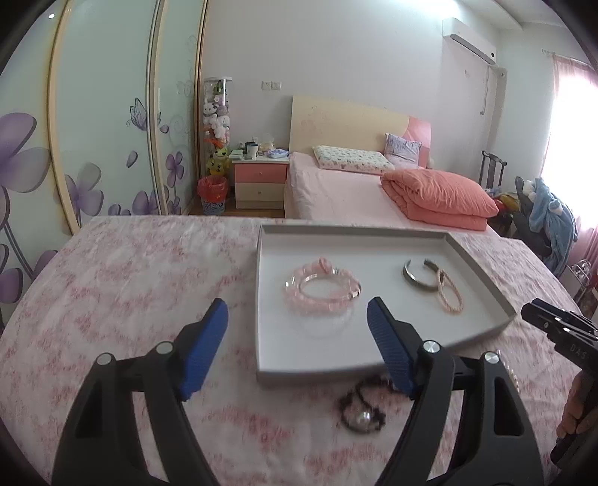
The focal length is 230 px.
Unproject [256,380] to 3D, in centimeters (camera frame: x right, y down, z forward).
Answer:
(-3.5, 11.5, 16.7)

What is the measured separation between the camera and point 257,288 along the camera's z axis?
21.6 cm

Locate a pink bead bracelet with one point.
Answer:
(321,288)

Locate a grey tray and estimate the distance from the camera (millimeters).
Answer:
(374, 230), 337 millimeters

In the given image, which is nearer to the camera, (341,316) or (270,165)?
(341,316)

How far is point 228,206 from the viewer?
2.003 meters

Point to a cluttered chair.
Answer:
(546,217)

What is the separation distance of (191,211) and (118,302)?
1.867 meters

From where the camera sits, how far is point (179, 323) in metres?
0.203

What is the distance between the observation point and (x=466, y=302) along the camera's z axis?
25.5 centimetres

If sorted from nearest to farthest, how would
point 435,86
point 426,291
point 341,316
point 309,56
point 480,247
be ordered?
point 341,316 < point 426,291 < point 480,247 < point 309,56 < point 435,86

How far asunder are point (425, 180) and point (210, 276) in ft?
4.139

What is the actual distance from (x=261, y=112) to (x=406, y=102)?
1483 millimetres

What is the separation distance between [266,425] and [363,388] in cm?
8.9

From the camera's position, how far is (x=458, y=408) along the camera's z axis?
0.135 metres

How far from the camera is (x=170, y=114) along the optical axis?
4.117 feet

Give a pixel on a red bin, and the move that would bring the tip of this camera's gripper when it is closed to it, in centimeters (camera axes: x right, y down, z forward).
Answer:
[212, 194], offset (-70.3, -43.7, 163.8)

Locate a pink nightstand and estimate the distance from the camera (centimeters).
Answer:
[260,180], 186.3 centimeters

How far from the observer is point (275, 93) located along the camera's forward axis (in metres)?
1.765

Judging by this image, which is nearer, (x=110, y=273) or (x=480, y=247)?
(x=110, y=273)

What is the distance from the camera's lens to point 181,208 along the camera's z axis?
1.707 meters

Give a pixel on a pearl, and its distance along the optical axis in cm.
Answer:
(361, 409), 14.8 cm

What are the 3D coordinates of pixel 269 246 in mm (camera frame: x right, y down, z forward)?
(-39, 3, 317)
